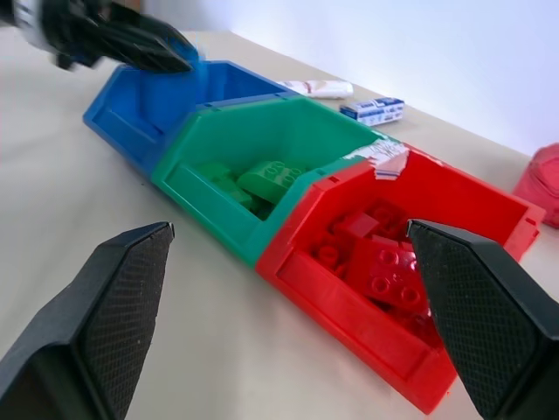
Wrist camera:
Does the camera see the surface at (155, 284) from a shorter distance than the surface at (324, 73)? yes
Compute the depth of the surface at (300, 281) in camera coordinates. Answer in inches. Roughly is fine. ~8 in
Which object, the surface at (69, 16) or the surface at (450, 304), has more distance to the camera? the surface at (69, 16)
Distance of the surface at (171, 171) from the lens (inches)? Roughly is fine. ~10 in
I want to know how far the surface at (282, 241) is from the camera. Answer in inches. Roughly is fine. ~8 in
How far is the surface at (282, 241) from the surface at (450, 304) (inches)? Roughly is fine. ~5 in
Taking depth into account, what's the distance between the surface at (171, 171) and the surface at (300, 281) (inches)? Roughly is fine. ~5 in
